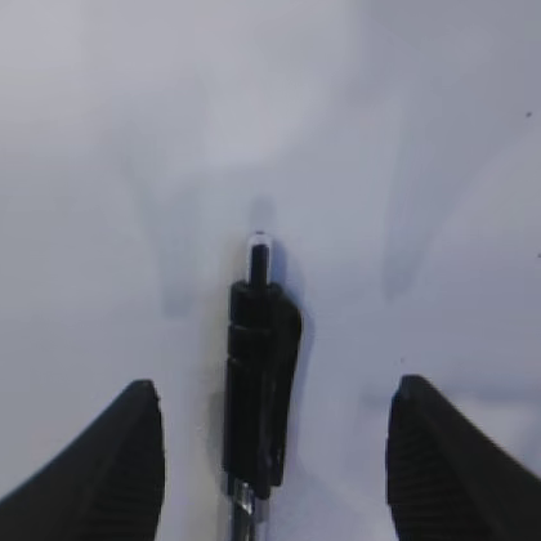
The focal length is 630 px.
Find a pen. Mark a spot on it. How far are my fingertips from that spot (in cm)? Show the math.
Where the fingertips would meet: at (273, 396), depth: about 12.1 cm
Pen: at (264, 320), depth: about 13.2 cm
Ahead = object depth - fingertip depth = 13.2 - 12.1 = 1.1 cm
Right of the fingertips: about -0.2 cm
Down from the fingertips: about -1.4 cm
Straight-line distance = sqrt(ahead^2 + right^2 + down^2) = sqrt(1.1^2 + (-0.2)^2 + (-1.4)^2) = 1.8 cm
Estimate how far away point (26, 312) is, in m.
0.139
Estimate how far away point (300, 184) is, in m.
0.135
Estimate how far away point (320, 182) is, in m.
0.135
